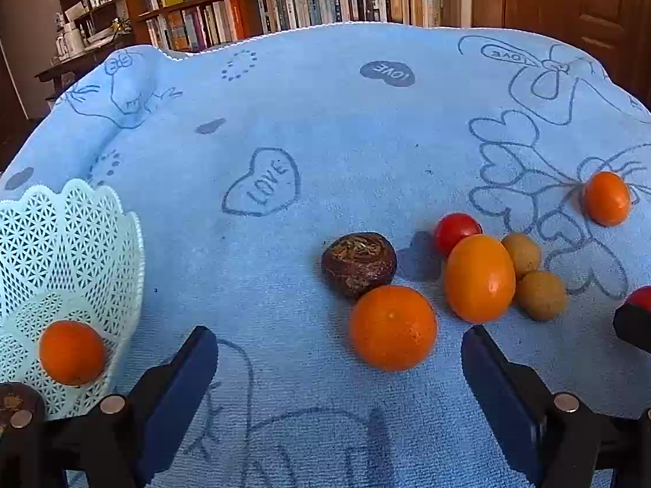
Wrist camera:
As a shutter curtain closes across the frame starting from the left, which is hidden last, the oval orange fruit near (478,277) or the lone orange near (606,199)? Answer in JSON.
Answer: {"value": "the lone orange"}
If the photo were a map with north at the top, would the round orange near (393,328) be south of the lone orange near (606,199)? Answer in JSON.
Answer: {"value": "yes"}
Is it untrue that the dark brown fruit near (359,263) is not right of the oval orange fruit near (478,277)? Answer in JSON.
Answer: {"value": "no"}
